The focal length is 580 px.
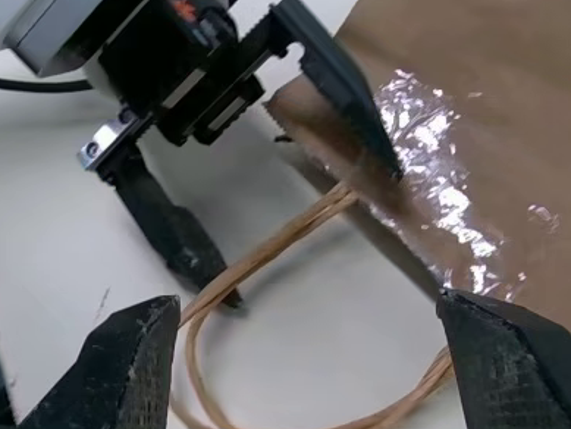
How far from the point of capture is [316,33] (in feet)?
0.68

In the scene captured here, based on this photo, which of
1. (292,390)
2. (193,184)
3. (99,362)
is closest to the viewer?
(99,362)

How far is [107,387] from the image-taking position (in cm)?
6.7

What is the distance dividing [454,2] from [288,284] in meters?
0.13

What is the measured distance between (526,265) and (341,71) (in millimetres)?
88

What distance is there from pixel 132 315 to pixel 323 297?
5.51 inches

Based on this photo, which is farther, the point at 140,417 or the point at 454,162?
the point at 454,162

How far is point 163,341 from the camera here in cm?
9.0

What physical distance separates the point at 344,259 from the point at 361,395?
0.193 feet

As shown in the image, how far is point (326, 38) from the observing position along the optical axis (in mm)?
207

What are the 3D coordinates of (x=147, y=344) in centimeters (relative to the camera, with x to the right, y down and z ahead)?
(-1.9, 1.8, 7.9)

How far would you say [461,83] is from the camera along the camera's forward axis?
22.6 centimetres

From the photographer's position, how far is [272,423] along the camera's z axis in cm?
18.5

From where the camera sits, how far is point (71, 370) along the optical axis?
0.07 metres

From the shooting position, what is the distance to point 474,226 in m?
0.20

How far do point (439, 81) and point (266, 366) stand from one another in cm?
12.7

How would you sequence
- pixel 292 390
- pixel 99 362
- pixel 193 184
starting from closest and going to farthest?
pixel 99 362
pixel 292 390
pixel 193 184

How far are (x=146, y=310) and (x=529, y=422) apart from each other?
55 millimetres

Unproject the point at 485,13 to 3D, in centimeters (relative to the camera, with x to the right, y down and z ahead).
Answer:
(7.5, -7.5, 22.8)

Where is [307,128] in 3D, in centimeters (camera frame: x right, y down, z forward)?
(0.9, -3.6, 24.8)

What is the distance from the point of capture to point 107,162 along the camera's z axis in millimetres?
222

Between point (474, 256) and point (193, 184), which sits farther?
point (193, 184)
